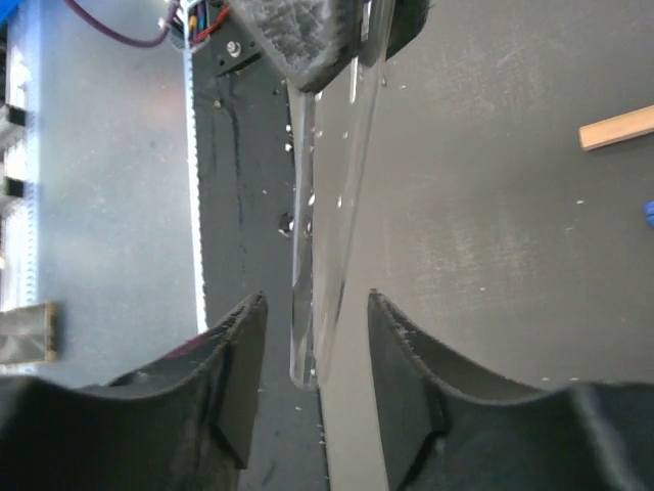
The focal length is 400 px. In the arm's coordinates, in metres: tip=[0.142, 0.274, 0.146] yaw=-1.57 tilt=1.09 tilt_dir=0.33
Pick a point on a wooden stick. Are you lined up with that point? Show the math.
Wooden stick: pixel (637, 123)
Going straight down, the gripper lands at: (428, 301)
Offset right in the picture ≈ 0.117 m
Offset up in the picture ≈ 0.091 m
Picture right, in the arm's axes = (cos(yaw), sin(yaw)) = (cos(-1.57), sin(-1.57)) = (0.001, -1.000)
Picture up, in the arm's axes = (-sin(yaw), cos(yaw)) = (1.000, 0.001)
Move = offset right * picture right + offset up * picture up = 0.117 * (0.001, -1.000) + 0.091 * (1.000, 0.001) = (0.091, -0.117) m
Target = tip + move = (0.142, 0.274) + (0.091, -0.117) = (0.233, 0.157) m
Distance to move = sqrt(0.091^2 + (-0.117)^2) = 0.148 m
Lined up (within 0.02 m)? 0.148 >= 0.02, so no
